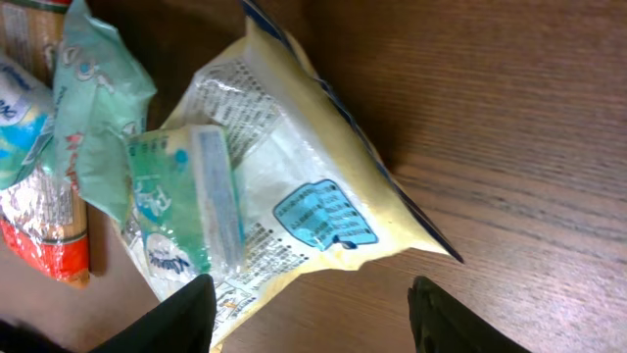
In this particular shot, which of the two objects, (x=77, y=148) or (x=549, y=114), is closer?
(x=549, y=114)

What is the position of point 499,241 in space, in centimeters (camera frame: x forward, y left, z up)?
(15.9, -9.5, -3.3)

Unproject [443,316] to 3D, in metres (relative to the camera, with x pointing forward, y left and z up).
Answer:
(0.071, -0.030, -0.031)

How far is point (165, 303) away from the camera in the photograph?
73 mm

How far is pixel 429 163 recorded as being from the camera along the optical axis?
0.158 m

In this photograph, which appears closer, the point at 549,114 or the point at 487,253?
the point at 549,114

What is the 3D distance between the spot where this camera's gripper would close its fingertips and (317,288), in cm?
12.6

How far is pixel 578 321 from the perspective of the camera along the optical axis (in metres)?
0.158

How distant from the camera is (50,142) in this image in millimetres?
195

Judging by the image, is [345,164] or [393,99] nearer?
[345,164]

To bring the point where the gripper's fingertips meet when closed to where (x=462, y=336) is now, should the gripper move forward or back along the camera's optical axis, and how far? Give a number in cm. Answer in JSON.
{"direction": "back", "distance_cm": 3.2}

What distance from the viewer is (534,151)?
0.139 m

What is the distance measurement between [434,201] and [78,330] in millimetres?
436

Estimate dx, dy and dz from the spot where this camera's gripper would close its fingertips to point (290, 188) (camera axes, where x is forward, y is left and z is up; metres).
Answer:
(0.047, 0.009, 0.029)

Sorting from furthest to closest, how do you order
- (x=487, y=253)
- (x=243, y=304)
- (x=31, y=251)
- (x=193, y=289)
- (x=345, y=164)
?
1. (x=31, y=251)
2. (x=243, y=304)
3. (x=487, y=253)
4. (x=345, y=164)
5. (x=193, y=289)

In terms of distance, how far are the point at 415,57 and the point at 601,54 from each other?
0.221 feet

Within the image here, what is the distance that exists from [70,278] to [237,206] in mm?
240

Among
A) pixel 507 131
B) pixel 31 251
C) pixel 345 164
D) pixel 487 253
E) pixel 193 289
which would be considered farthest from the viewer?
pixel 31 251

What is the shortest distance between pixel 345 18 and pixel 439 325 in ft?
0.434

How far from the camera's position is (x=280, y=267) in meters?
0.171

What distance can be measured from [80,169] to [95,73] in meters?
0.059

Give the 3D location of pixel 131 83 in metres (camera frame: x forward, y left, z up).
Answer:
(0.166, 0.094, 0.048)

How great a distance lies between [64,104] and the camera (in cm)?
17.0

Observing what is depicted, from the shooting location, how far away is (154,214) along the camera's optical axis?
0.155 m

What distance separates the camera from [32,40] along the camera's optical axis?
18.9cm

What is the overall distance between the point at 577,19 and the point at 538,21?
1.2 centimetres

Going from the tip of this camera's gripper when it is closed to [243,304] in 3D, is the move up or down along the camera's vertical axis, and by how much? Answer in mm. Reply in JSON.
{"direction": "down", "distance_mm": 42}
